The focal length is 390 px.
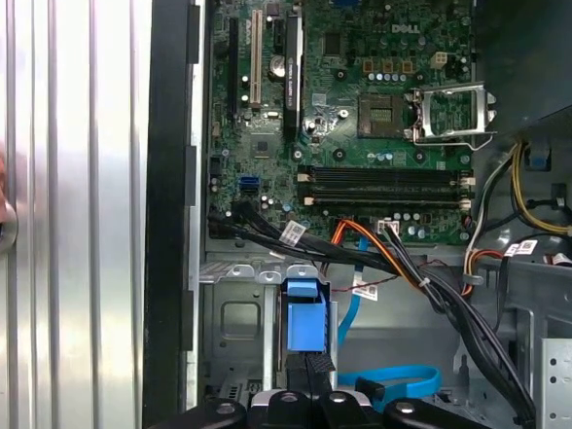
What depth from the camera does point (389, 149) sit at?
1.199ft

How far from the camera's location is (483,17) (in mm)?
367

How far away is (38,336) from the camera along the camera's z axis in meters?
0.366

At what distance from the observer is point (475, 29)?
1.224ft

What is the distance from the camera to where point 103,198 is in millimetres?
373

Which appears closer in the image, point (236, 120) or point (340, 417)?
point (340, 417)

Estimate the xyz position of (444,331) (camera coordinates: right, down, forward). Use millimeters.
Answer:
(155, 115, 376)

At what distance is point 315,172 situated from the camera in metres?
0.350

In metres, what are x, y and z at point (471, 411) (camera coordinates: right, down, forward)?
(0.168, 0.179, 0.344)

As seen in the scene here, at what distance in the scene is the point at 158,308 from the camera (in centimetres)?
19.6

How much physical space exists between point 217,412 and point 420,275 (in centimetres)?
23.7

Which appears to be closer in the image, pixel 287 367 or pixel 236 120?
pixel 287 367

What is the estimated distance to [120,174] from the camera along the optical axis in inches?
14.74

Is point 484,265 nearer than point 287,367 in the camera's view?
No

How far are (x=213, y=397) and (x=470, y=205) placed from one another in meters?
0.289

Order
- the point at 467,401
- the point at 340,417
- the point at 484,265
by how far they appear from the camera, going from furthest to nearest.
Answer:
the point at 467,401
the point at 484,265
the point at 340,417

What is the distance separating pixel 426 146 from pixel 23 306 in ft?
1.368

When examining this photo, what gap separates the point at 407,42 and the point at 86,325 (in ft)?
1.343

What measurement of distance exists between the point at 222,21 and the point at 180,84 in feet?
0.654

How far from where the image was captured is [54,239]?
1.214ft

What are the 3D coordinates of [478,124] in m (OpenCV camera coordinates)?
(0.170, -0.080, 0.344)

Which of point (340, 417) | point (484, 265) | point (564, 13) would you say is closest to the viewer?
point (340, 417)

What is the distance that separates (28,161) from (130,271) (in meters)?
0.147
